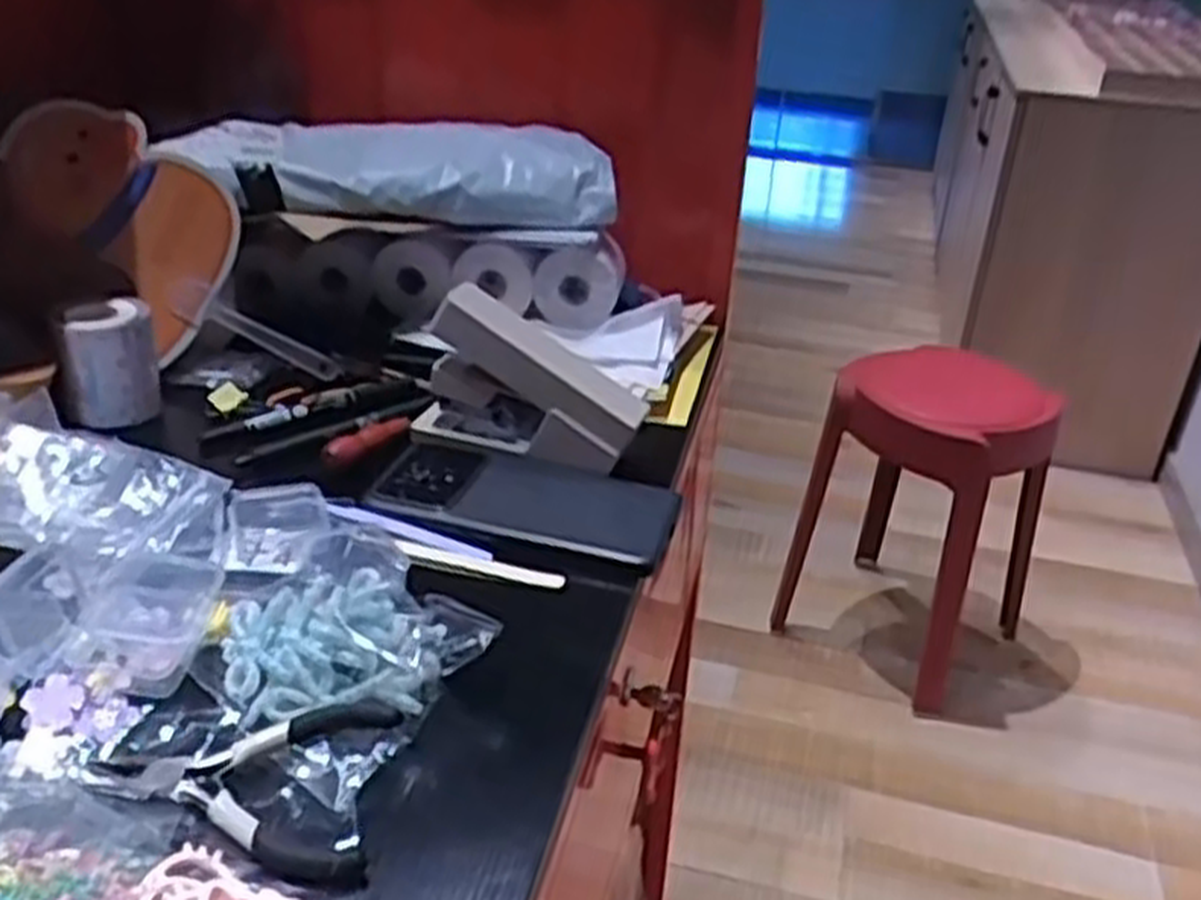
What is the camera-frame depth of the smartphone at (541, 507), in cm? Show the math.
Opposite edges: (385, 468), (672, 534)
Real span across the line of sight: about 15.8 cm
Span in the image = sqrt((672 - 385)^2 + (534 - 468)^2) = 294 px
Focal length: about 1080 px
Depth = focal length * real span / span in the image = 1080 * 15.8 / 294 = 58.0 cm
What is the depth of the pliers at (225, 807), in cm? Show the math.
Opposite edges: (85, 784), (360, 850)
Real span across the line of sight: about 10.4 cm
Span in the image = sqrt((360 - 85)^2 + (850 - 784)^2) = 283 px
Depth = focal length * real span / span in the image = 1080 * 10.4 / 283 = 39.7 cm
